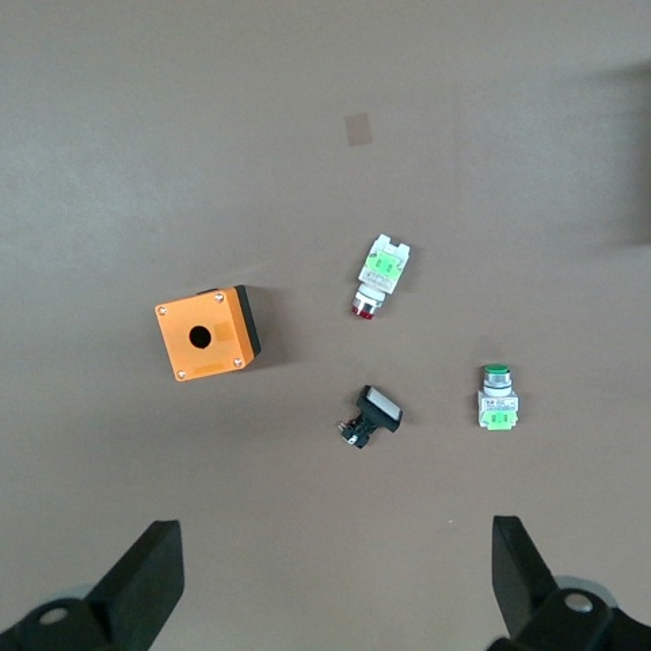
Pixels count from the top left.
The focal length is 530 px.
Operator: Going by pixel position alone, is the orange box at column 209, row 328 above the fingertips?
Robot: yes
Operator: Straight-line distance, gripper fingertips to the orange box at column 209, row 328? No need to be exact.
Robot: 37 cm
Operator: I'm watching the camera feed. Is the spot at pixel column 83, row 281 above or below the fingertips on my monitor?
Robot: above
